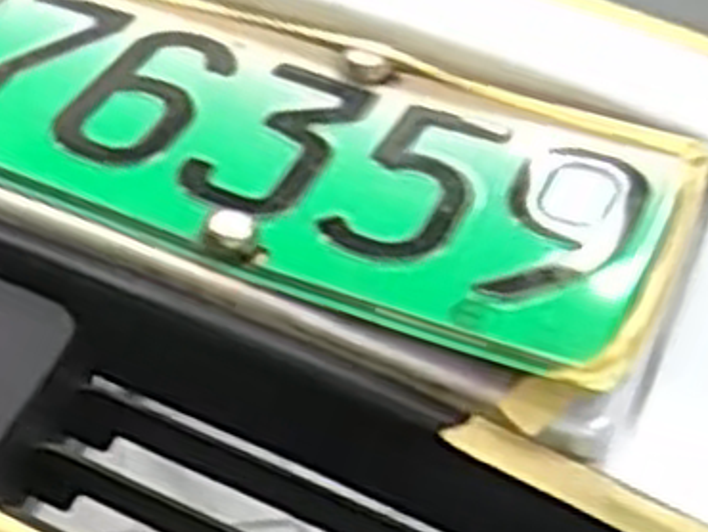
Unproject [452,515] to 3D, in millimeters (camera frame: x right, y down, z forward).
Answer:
(30, 76, 400)

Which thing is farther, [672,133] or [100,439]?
[672,133]

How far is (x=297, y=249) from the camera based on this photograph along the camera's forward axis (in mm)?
424

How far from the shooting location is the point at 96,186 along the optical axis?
0.437 m

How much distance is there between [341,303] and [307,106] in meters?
0.109

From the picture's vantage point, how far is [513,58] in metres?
0.507

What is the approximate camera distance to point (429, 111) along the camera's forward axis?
1.609 feet

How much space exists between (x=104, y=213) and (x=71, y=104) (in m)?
0.066

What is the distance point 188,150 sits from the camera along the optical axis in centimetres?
46.0

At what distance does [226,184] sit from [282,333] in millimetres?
66

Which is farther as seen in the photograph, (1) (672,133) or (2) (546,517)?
(1) (672,133)

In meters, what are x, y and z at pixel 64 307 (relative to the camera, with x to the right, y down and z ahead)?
(-0.095, 0.013, 0.420)

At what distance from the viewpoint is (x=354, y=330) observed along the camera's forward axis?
0.405 meters

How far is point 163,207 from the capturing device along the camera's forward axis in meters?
0.431

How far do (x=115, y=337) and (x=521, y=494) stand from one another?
0.443 ft

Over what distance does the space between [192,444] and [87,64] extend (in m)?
0.163

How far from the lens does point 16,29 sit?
0.504m

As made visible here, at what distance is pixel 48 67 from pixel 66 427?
14.7 centimetres

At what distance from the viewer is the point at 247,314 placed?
413 mm

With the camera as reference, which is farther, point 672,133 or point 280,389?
point 672,133

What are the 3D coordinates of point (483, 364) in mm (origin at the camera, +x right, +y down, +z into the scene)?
(38, 30, 397)
